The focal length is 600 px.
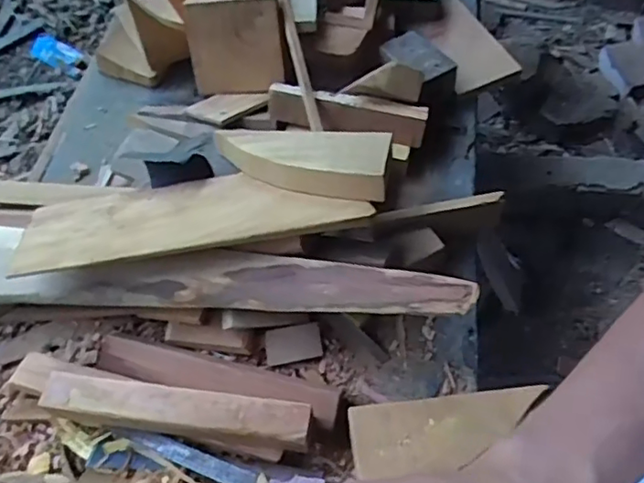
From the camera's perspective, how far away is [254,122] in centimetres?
88.5

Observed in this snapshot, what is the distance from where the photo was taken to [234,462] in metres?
0.653

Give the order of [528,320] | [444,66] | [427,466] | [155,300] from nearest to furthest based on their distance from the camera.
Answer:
1. [427,466]
2. [155,300]
3. [444,66]
4. [528,320]

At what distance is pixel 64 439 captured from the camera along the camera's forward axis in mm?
692

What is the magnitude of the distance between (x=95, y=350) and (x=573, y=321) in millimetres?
1107

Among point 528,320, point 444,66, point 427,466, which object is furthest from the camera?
point 528,320

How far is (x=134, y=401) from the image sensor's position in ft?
2.111

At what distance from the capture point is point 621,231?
1534mm

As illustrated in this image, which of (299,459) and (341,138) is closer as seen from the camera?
(299,459)

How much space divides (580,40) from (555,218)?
714mm

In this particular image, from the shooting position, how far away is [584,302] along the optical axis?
4.765 feet

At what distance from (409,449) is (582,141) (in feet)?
4.236

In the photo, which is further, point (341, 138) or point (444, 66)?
point (444, 66)

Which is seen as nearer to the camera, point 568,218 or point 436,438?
point 436,438

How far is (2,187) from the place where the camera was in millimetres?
826

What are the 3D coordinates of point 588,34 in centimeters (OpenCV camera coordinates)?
(84.6, -65.8, 192.1)

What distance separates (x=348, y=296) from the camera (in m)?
0.669

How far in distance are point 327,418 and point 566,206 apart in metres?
1.073

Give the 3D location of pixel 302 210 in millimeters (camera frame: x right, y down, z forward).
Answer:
(-23, -36, 701)

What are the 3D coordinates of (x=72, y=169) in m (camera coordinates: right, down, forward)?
(-0.376, -0.108, 0.905)

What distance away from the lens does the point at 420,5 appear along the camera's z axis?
98.1cm

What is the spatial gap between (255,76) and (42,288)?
16.55 inches

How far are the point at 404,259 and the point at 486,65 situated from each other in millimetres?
425
